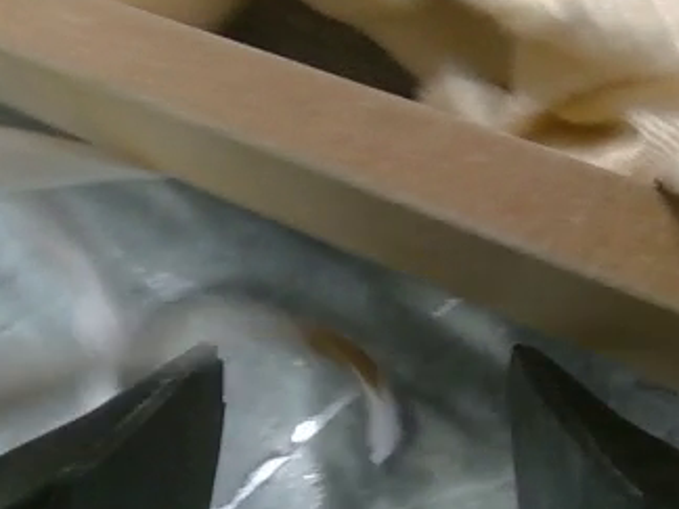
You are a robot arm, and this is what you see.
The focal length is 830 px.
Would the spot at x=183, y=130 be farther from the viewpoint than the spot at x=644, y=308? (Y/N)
Y
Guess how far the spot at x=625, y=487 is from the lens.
That's 8.2 cm.
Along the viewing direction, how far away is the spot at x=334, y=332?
Looks like 17.9 cm.
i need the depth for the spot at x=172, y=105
Its depth is about 8.4 cm.
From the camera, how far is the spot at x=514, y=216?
7.0 cm, roughly.
